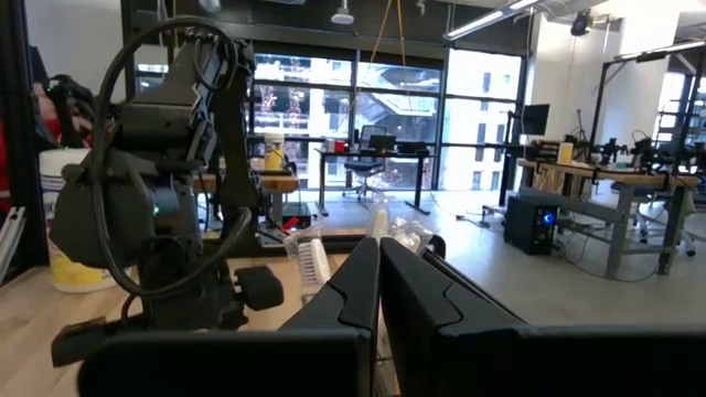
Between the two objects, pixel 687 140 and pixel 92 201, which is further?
pixel 687 140

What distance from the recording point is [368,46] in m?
4.659

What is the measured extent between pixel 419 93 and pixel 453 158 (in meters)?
1.064

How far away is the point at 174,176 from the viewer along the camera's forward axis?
0.993ft

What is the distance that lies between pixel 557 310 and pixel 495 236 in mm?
1490

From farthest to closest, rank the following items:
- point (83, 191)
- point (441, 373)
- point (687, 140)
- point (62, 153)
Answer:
point (687, 140) → point (62, 153) → point (83, 191) → point (441, 373)

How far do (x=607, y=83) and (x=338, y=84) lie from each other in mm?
3033

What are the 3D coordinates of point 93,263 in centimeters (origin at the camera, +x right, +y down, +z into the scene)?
(-17.5, 4.6, 24.2)

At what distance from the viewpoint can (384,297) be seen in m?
0.095

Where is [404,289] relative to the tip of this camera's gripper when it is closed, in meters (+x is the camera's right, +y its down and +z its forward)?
(0.001, 0.002, -0.031)

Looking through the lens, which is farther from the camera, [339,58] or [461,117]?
[461,117]

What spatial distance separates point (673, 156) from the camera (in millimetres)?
2878

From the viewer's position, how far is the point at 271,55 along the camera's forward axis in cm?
452.4

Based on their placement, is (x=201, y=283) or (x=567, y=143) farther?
(x=567, y=143)

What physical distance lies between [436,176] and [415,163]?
0.500 meters

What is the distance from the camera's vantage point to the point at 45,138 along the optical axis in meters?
0.596

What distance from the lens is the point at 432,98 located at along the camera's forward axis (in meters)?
5.021

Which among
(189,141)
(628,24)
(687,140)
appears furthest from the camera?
(628,24)

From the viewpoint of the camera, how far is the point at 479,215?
423.4 centimetres

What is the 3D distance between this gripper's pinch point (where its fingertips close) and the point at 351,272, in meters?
0.031

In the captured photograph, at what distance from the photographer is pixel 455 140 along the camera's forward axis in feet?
17.005

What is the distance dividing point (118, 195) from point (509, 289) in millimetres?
2593

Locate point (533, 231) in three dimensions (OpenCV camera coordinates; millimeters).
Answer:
(1605, 318, 3155)

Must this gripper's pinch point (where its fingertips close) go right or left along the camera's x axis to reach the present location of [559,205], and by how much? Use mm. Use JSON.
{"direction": "right", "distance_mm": 1818}

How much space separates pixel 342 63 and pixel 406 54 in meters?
0.873

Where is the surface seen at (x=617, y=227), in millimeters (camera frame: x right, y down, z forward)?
(2078, 257, 2780)

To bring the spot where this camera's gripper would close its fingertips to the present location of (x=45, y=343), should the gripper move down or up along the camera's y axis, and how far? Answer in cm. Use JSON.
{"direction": "down", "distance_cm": 15.6}
